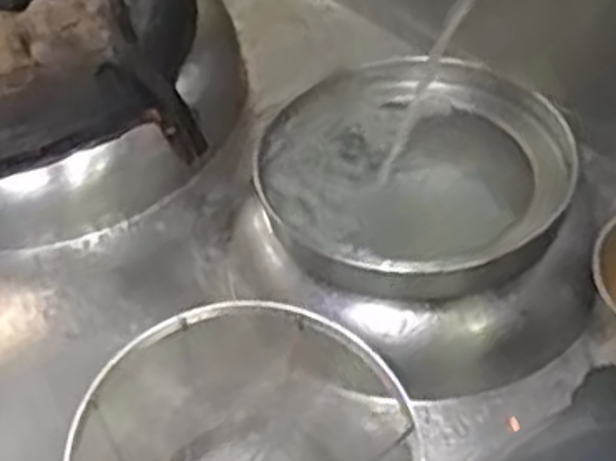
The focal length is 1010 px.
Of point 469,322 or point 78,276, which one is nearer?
point 469,322

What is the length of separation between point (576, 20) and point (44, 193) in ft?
2.270

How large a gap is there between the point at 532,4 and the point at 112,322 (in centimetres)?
65.7

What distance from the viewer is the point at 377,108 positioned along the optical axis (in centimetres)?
107.0

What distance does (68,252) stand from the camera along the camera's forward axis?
1143 millimetres

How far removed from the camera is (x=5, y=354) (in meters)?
1.032

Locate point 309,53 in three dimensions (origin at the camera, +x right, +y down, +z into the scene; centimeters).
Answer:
(0.2, -24.5, 139.5)

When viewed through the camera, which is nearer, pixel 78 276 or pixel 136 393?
pixel 136 393

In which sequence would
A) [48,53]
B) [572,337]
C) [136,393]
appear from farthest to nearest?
[48,53]
[572,337]
[136,393]

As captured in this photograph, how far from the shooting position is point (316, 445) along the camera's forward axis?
0.912 metres

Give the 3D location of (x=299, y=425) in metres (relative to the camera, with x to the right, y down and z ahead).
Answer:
(-0.008, 0.177, 0.918)

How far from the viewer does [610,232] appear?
0.963m

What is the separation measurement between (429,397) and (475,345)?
0.217 feet

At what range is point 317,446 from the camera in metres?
0.912

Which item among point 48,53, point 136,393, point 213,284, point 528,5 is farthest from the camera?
point 48,53

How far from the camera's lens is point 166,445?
906 millimetres

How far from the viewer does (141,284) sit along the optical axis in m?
1.118

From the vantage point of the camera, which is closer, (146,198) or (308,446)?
(308,446)

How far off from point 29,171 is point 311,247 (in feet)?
1.191

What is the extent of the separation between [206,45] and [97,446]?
0.523 meters

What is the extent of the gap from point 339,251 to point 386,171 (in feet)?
0.370

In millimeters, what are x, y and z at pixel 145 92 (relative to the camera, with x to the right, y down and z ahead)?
(-184, -157, 1133)

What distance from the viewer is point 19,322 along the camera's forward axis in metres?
1.068
